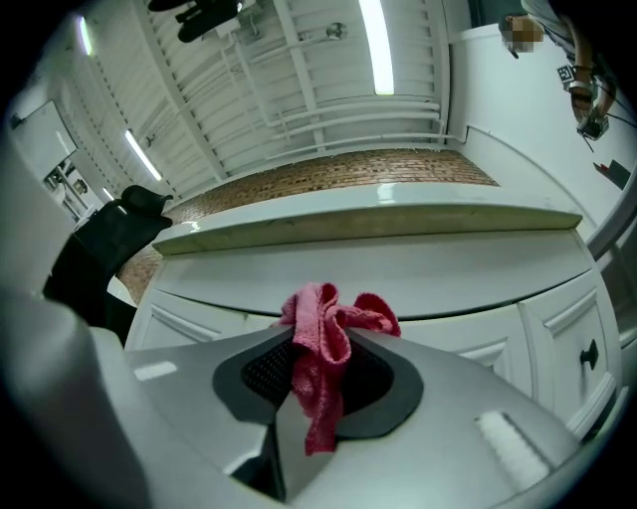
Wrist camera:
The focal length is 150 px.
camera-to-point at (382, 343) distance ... 7.3cm.
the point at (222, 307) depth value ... 16.4cm.
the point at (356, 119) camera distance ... 138.8cm.
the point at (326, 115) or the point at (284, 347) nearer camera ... The point at (284, 347).
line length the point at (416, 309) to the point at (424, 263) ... 5.0cm.
